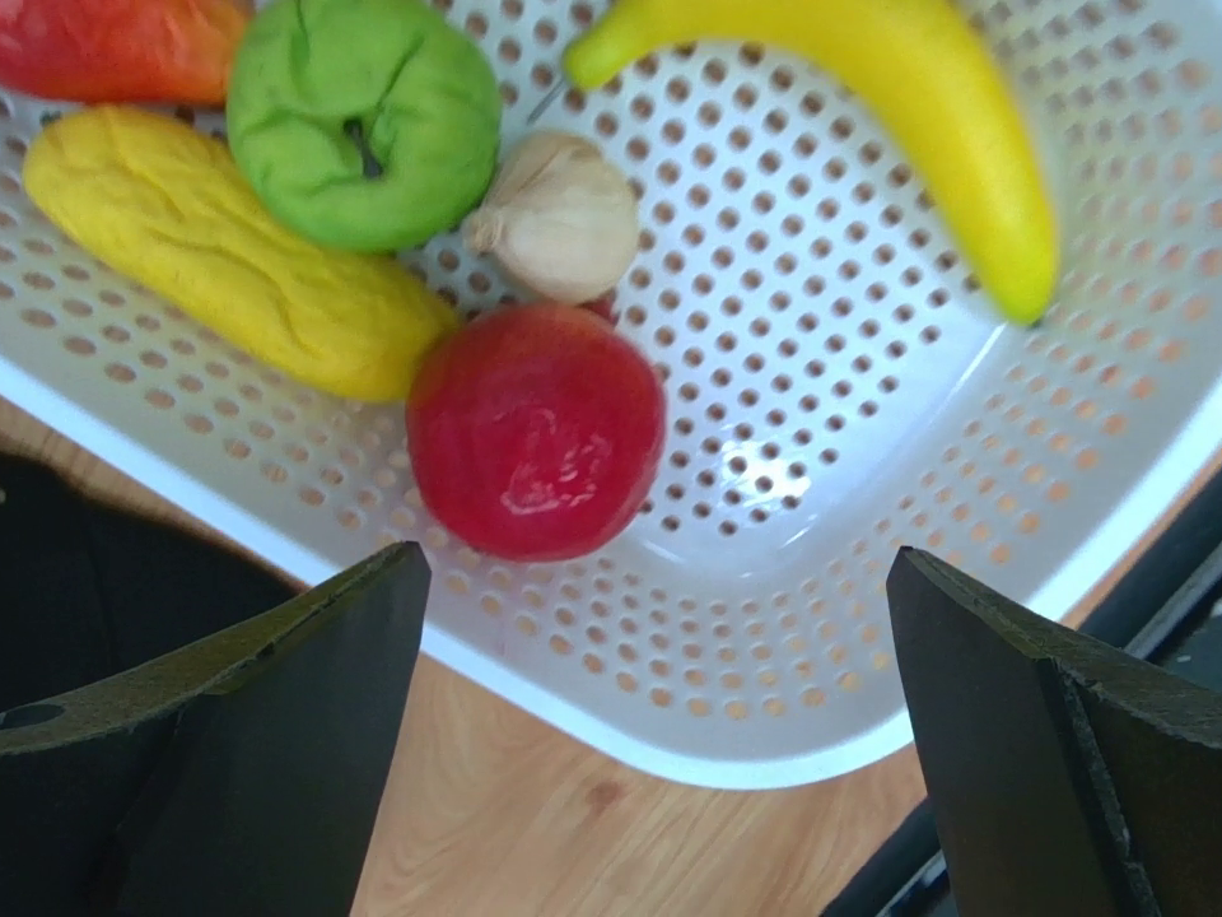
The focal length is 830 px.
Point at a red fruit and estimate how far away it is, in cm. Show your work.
Position in the image: (536, 431)
Endpoints: (523, 304), (552, 561)
Apparent size = √((552 - 523)² + (561 - 304)²) = 259 px
Real size ≈ 7.2 cm
Depth = focal length · real size / apparent size = 830 · 7.2 / 259 = 23.1 cm
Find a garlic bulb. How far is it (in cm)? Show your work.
Position in the image: (559, 217)
Endpoints: (497, 177), (632, 261)
Apparent size = √((632 - 497)² + (261 - 177)²) = 159 px
Real size ≈ 4.3 cm
Depth = focal length · real size / apparent size = 830 · 4.3 / 159 = 22.4 cm
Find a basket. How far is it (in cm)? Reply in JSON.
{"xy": [1175, 441], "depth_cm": 20.4}
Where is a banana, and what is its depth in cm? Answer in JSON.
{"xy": [926, 115], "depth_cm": 22.7}
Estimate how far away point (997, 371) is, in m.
0.274
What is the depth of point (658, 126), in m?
0.256
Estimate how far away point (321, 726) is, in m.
0.103
